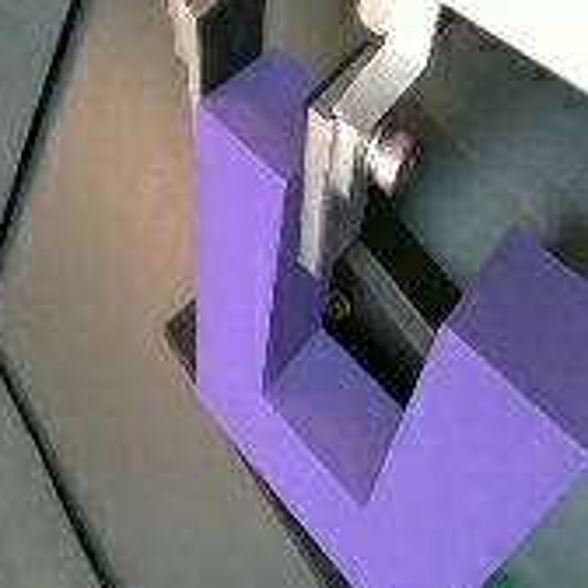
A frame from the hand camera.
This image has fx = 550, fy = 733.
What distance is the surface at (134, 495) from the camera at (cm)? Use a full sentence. The z-distance from the camera to the surface at (134, 495) is 30.0 cm.
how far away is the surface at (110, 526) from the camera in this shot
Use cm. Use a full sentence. The surface at (110, 526) is at a depth of 31.3 cm.
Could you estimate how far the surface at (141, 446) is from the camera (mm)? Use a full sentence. The estimated depth of the surface at (141, 446) from the camera is 294 mm.
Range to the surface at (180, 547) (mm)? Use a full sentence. The camera is separated from the surface at (180, 547) by 285 mm.
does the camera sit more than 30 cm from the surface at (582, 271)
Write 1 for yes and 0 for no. 0
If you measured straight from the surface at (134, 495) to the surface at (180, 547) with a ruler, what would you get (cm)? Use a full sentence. The straight-line distance between the surface at (134, 495) and the surface at (180, 547) is 3.7 cm.
